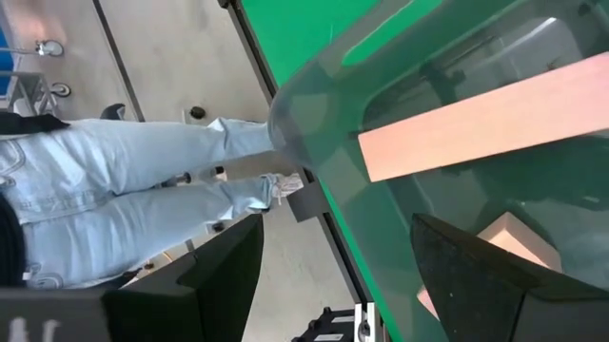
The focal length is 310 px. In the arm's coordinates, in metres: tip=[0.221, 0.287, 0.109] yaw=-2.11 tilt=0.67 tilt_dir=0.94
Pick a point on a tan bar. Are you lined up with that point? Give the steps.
Tan bar: pixel (548, 108)
Spot straight below the gripper: (419, 171)
Error right in the image ≈ 0.051 m
Error up in the image ≈ 0.037 m
Image right, in the arm's axes = (cos(yaw), sin(yaw)) = (cos(-2.11), sin(-2.11)) = (-0.513, -0.858)
Image up, in the arm's axes = (-sin(yaw), cos(yaw)) = (0.858, -0.513)
Move = error right × image right + error up × image up = 0.051 × (-0.513, -0.858) + 0.037 × (0.858, -0.513) = (0.006, -0.063) m
New position = tip + move = (0.221, 0.287) + (0.006, -0.063) = (0.227, 0.224) m
Length of the move = √(0.006² + (-0.063)²) = 0.063 m
Lined up (within 0.02 m)? 0.063 ≥ 0.02, so no
